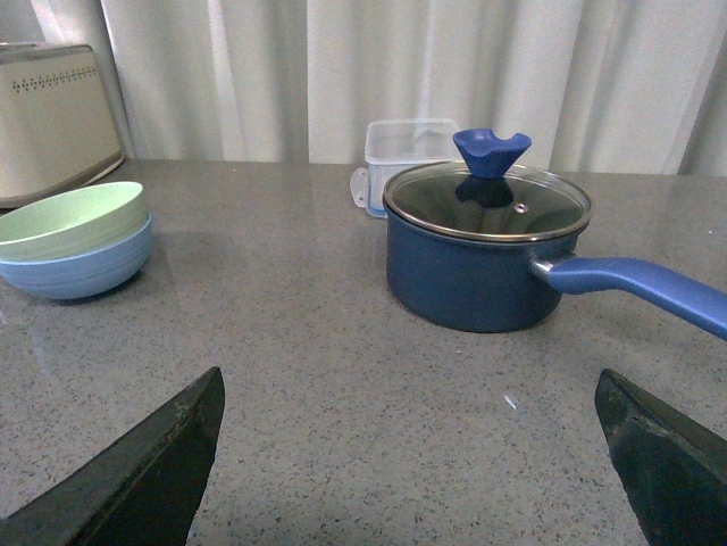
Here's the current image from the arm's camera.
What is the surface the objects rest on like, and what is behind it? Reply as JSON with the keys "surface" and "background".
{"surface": "speckled grey countertop or tabletop", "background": "pale curtain"}
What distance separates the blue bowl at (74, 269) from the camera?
Approximately 35.8 centimeters.
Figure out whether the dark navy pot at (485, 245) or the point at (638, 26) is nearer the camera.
The dark navy pot at (485, 245).
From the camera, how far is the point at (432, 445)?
Approximately 26.7 centimeters.
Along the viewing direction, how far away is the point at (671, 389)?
Approximately 30.6 centimeters.
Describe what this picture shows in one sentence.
A dark blue pot with a glass lid and a long blue handle sits on a speckled grey surface, with a pale green bowl stacked in a light blue bowl on the left, a clear plastic container behind the pot, and two dark gripper fingers at the bottom edges.
